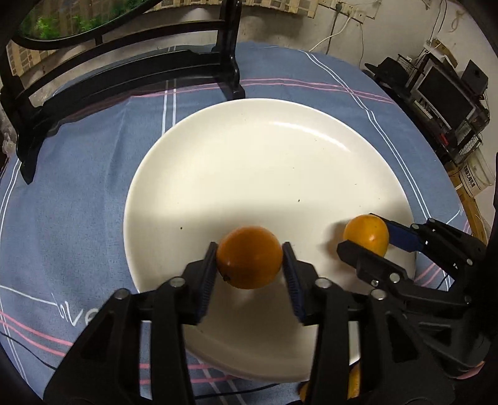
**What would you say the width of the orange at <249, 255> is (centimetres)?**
Roughly 3.8 cm

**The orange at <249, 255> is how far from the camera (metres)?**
Roughly 0.096 m

